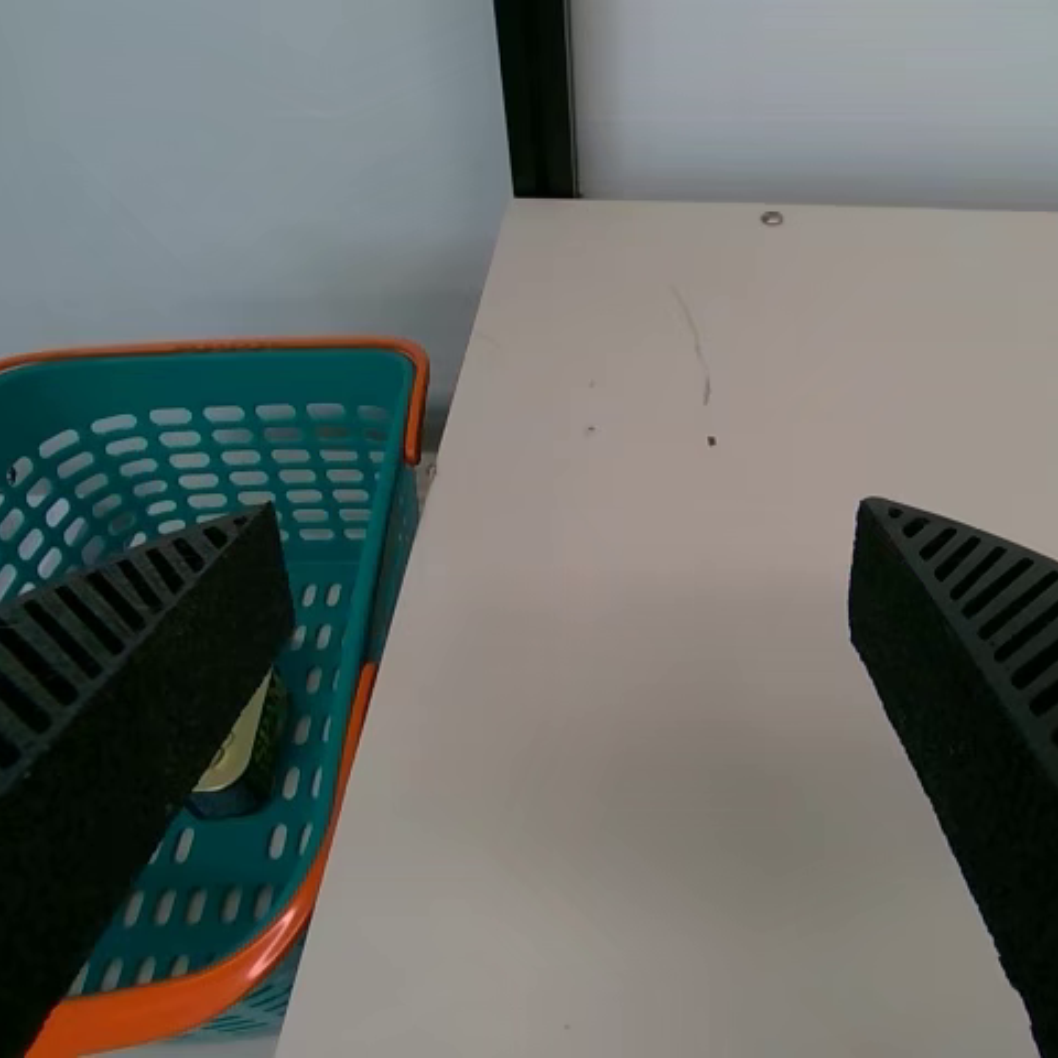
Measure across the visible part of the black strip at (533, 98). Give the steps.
True size: about 3.9 cm
Edge pixels: (505, 101), (570, 96)
Apparent size = sqrt((570 - 505)^2 + (101 - 96)^2) = 65 px
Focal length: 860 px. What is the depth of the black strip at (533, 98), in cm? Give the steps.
Depth = focal length * true size / apparent size = 860 * 3.9 / 65 = 51.6 cm
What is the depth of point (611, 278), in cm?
49.8
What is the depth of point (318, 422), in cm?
56.0
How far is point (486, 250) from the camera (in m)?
0.631
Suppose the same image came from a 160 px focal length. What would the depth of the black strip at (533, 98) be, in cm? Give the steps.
Depth = focal length * true size / apparent size = 160 * 3.9 / 65 = 9.6 cm
